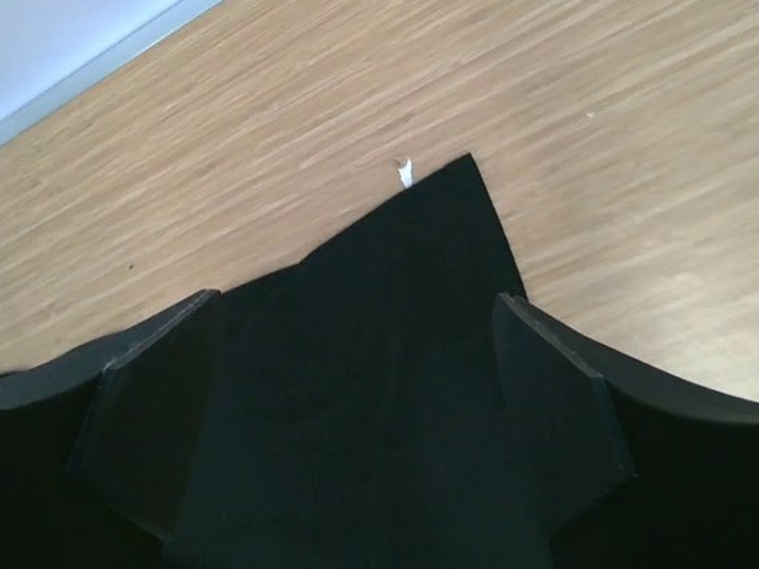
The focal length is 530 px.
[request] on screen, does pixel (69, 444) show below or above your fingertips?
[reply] Below
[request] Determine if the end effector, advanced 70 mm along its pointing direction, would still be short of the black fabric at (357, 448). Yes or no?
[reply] No
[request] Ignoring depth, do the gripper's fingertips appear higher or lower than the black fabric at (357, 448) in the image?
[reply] Higher
